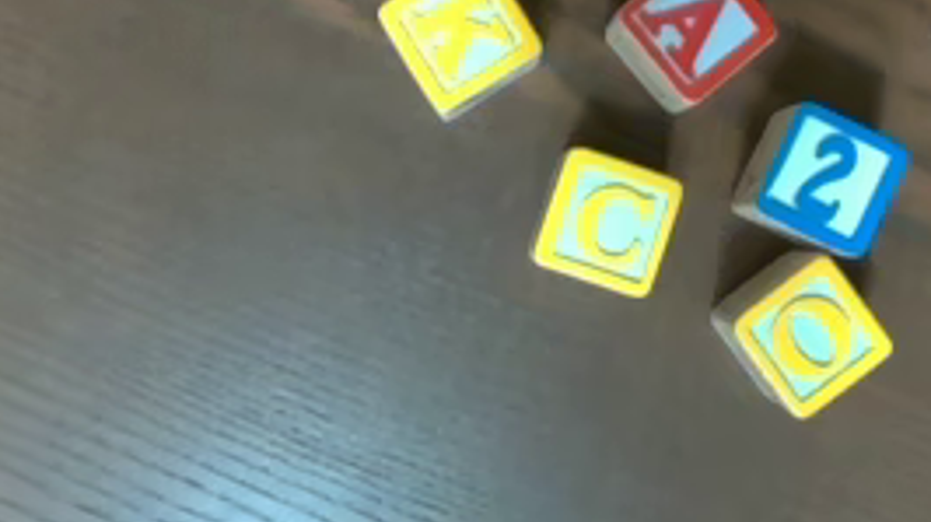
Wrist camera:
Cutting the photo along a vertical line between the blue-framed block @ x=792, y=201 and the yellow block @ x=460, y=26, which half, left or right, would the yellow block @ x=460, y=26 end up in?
left

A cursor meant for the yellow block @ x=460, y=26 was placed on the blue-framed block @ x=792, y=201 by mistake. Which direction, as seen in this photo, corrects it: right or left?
left

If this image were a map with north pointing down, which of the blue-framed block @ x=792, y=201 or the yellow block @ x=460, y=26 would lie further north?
the blue-framed block

